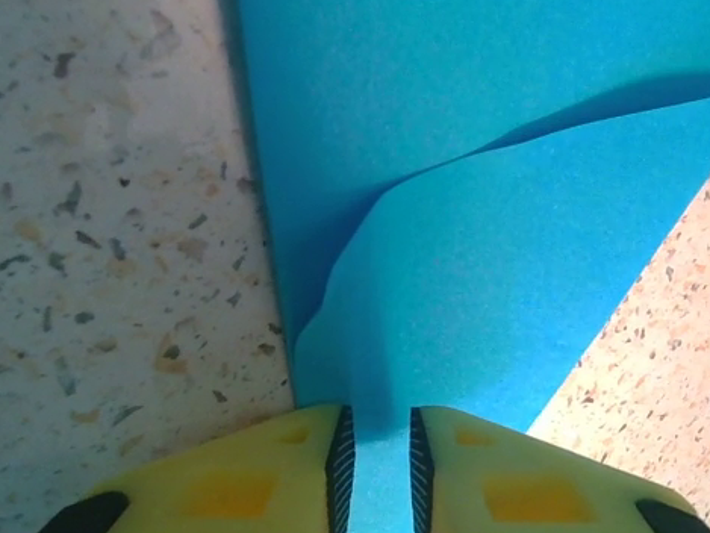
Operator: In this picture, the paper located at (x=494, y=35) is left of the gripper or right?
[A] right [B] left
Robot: [A]
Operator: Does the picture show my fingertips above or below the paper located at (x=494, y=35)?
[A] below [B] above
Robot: [A]
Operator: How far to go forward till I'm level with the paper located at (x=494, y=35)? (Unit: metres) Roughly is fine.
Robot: 0.02 meters.
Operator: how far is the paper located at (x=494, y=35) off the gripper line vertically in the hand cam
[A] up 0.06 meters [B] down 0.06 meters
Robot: [A]
